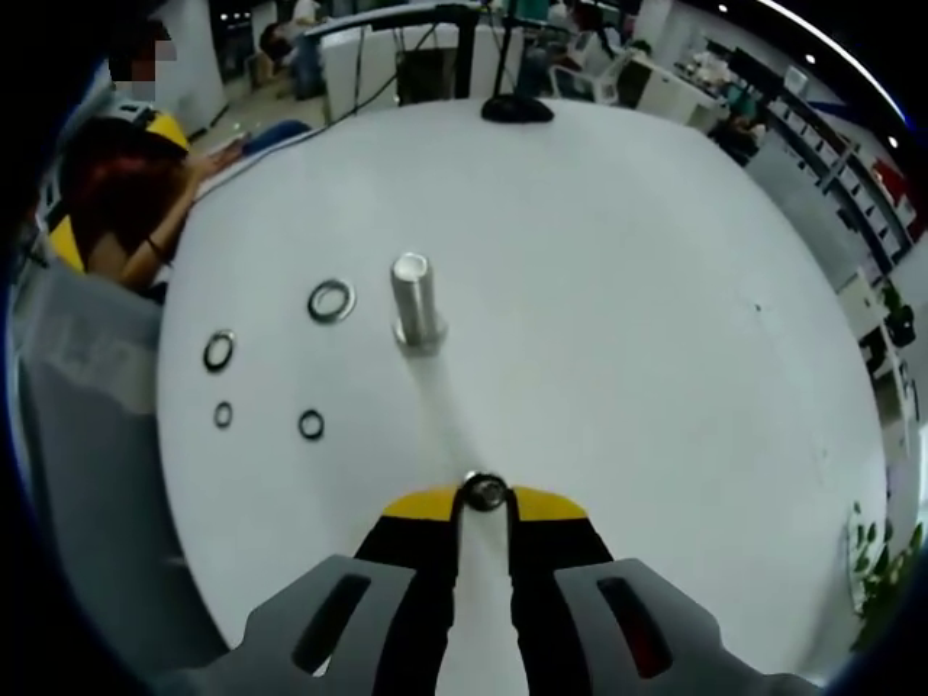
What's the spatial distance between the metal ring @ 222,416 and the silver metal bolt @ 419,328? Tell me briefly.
15.4 cm or so.
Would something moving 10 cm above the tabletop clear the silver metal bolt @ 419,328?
Yep.
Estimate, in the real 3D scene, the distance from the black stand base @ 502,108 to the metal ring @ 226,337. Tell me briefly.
41.5 cm
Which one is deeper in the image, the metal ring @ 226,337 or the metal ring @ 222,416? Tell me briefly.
The metal ring @ 226,337 is further away.
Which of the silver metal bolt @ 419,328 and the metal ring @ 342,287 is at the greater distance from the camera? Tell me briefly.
The metal ring, I'd say.
